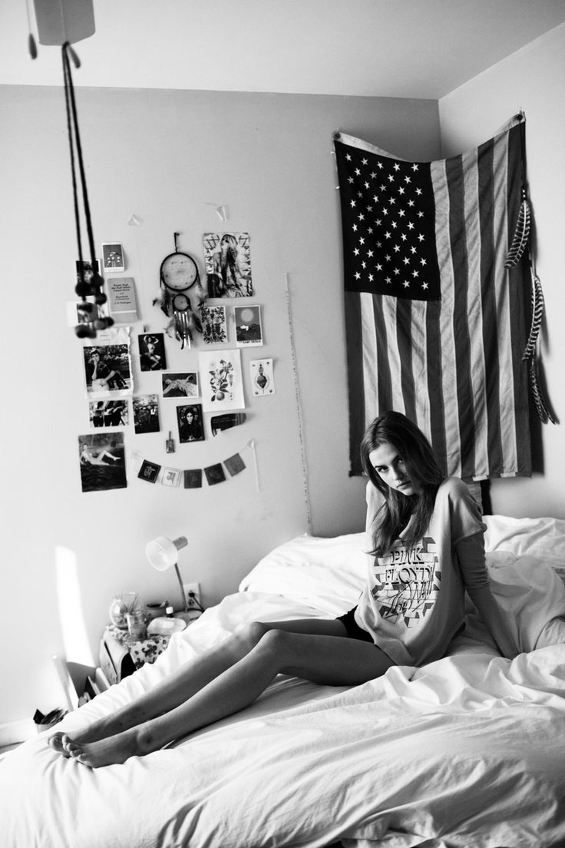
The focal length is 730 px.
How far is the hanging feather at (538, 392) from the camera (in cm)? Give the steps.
Edges: (532, 359), (553, 424)
True size ≈ 27.9 cm
Size in pixels = sqrt((553 - 532)^2 + (424 - 359)^2) = 68 px
Distance = focal length * true size / size in pixels = 730 * 27.9 / 68 = 299.5 cm
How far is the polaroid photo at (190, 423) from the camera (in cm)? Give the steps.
Edges: (188, 404), (192, 442)
True size ≈ 16.0 cm
Size in pixels = sqrt((192 - 188)^2 + (442 - 404)^2) = 38 px
Distance = focal length * true size / size in pixels = 730 * 16.0 / 38 = 307.4 cm
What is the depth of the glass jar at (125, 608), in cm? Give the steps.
Edges: (125, 593), (125, 629)
True size ≈ 14.0 cm
Size in pixels = 629 - 593 = 36 px
Distance = focal length * true size / size in pixels = 730 * 14.0 / 36 = 283.9 cm
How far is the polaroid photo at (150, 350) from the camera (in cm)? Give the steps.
Edges: (152, 333), (153, 371)
True size ≈ 15.8 cm
Size in pixels = sqrt((153 - 152)^2 + (371 - 333)^2) = 38 px
Distance = focal length * true size / size in pixels = 730 * 15.8 / 38 = 303.5 cm
